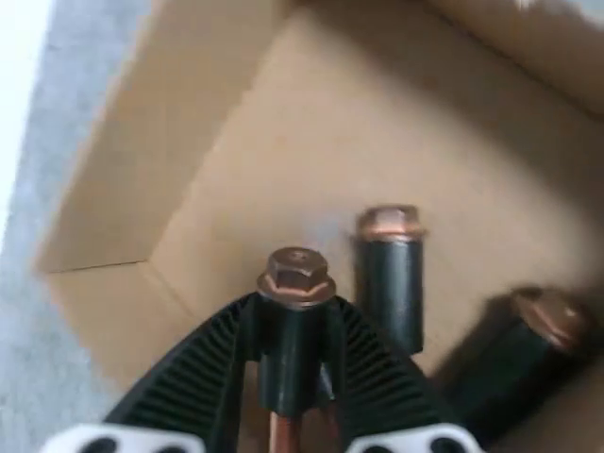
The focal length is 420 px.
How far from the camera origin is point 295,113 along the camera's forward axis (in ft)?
0.530

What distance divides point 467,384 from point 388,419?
0.053 meters

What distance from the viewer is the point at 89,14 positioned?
0.743ft

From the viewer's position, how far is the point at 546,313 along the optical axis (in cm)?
11.1

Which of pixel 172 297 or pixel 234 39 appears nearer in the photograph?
pixel 234 39

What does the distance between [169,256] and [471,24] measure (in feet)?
0.503

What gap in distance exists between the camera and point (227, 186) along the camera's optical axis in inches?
7.07

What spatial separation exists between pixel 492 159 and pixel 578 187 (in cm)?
2.4

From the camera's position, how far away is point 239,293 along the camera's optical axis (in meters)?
0.179

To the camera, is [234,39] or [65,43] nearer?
[234,39]

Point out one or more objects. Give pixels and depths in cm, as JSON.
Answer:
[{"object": "box", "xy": [169, 142], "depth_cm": 16.8}]

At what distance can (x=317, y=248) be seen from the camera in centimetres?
15.9

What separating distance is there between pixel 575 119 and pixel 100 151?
0.151 metres

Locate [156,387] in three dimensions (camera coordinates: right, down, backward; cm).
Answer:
(-3.1, 3.2, -8.5)

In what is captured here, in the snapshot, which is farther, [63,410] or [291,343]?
[63,410]

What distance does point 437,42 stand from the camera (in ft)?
0.441

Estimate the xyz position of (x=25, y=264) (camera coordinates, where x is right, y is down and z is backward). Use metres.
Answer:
(-0.181, 0.024, -0.268)

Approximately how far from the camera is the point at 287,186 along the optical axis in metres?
0.165
